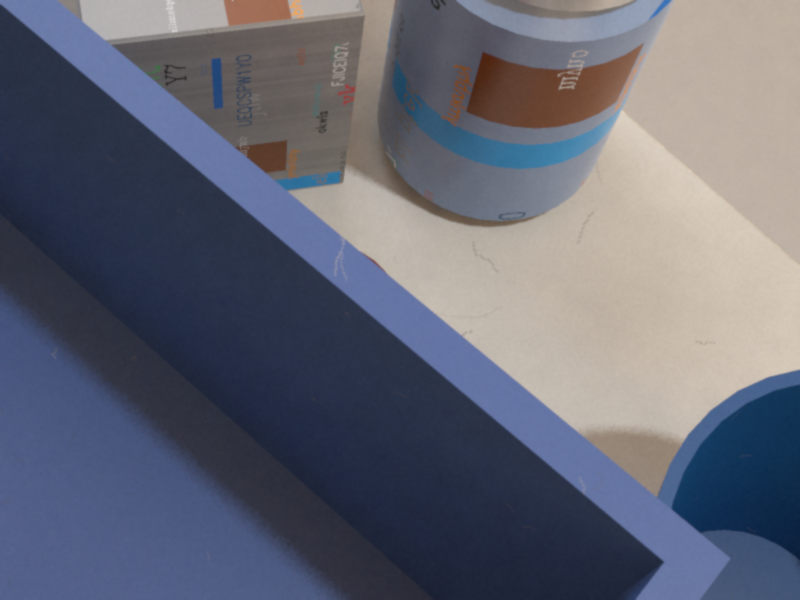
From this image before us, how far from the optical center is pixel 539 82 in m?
0.280

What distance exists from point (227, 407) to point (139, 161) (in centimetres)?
9.7

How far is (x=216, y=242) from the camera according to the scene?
226 millimetres

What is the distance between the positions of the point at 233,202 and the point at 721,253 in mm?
186

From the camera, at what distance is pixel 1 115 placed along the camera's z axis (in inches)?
10.38

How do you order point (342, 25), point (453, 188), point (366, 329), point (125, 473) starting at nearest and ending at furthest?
point (366, 329) < point (342, 25) < point (125, 473) < point (453, 188)

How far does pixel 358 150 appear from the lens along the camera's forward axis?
0.351 metres

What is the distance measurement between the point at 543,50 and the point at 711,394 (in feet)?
0.371

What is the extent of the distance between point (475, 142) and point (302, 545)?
107mm

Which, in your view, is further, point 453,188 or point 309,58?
point 453,188

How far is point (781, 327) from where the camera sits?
1.123 feet

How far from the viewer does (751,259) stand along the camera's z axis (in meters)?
0.350

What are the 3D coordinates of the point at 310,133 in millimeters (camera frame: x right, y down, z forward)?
(-23, -42, 318)

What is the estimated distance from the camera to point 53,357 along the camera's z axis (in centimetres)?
31.3

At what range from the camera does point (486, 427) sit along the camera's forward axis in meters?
0.199

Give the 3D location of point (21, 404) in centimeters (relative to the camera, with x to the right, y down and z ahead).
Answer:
(-9.3, 2.6, 30.8)

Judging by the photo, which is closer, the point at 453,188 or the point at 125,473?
the point at 125,473

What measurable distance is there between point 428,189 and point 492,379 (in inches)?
5.73

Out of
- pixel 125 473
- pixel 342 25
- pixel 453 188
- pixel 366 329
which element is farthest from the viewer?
pixel 453 188

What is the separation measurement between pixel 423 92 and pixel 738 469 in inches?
4.55

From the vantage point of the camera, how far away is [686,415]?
328 mm

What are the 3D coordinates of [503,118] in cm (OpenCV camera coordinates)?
(2.4, -4.3, 29.5)
